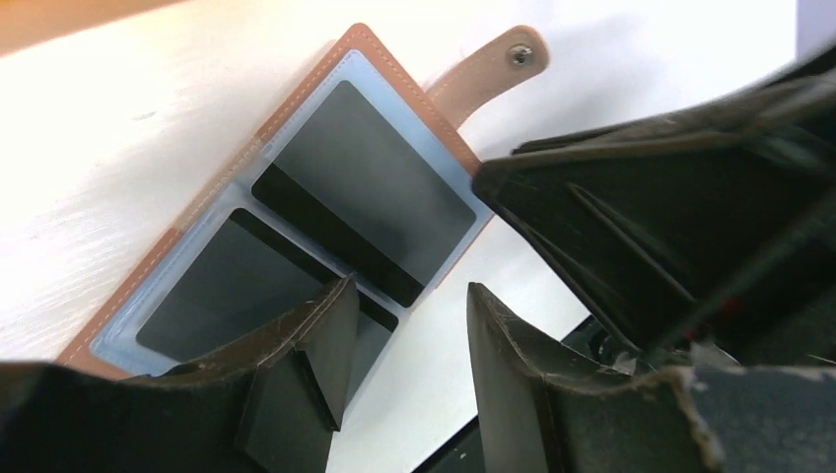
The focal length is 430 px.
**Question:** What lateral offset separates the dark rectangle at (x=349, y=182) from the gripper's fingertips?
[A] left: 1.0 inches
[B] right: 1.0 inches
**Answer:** A

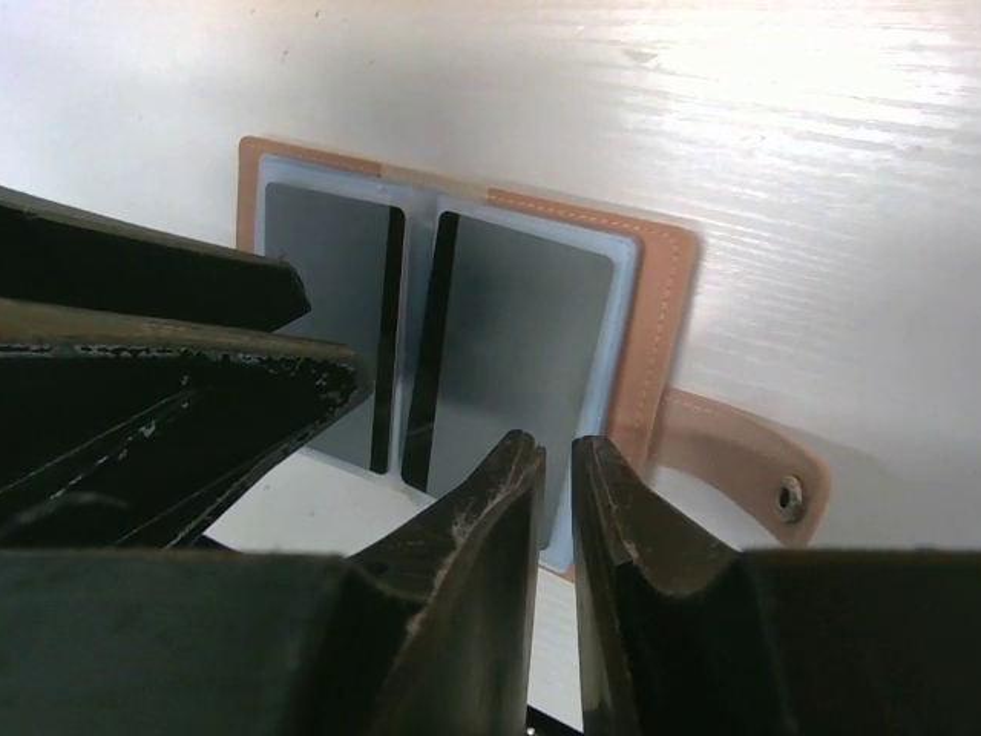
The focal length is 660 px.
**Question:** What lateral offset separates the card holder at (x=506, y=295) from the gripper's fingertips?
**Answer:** left: 0.6 inches

